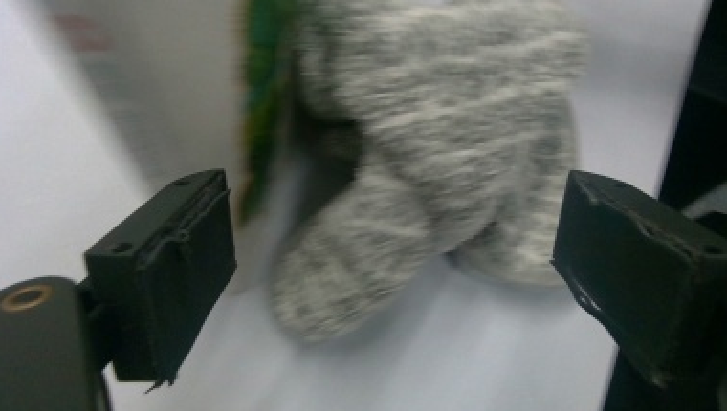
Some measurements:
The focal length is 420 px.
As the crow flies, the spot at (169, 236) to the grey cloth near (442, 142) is 0.072 meters.
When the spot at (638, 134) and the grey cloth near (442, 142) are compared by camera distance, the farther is the spot at (638, 134).
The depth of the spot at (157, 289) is 0.071 meters.
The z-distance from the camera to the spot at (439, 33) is 0.109 meters.
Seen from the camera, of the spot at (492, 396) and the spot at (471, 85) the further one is the spot at (492, 396).
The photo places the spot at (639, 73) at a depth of 0.280 meters.
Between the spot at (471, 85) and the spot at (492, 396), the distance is 0.120 meters.
